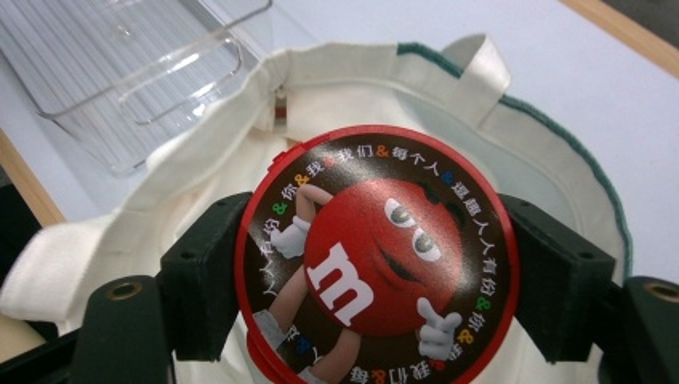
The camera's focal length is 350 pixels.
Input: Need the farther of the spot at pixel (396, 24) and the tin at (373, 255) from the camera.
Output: The spot at pixel (396, 24).
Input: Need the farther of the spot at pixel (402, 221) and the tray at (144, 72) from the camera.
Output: The tray at (144, 72).
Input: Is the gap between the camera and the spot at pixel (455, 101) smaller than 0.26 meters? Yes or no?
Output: Yes.
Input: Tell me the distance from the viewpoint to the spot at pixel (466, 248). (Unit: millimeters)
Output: 72 millimeters.
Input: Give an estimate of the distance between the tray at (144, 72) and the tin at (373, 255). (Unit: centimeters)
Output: 19.5 centimeters.
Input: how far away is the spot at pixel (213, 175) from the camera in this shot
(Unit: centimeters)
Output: 20.5 centimeters.
